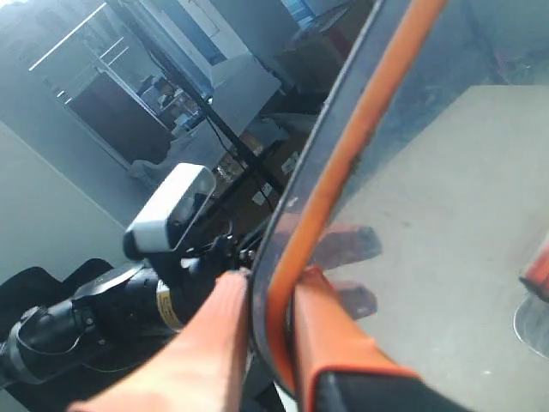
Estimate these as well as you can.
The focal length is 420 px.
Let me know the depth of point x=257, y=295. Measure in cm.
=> 10.1 cm
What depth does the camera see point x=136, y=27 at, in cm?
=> 144.6 cm
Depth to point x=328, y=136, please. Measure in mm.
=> 90 mm
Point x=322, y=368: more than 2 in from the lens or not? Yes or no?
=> yes
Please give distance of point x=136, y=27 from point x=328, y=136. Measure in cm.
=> 153.2 cm
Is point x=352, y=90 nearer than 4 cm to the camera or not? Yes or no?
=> no
